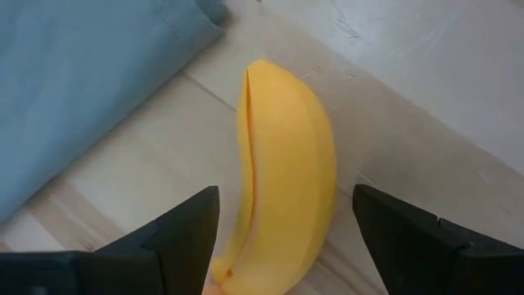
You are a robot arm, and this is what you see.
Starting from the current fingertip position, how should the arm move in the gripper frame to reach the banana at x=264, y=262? Left: 1.0 cm, down: 1.4 cm and back: 2.3 cm
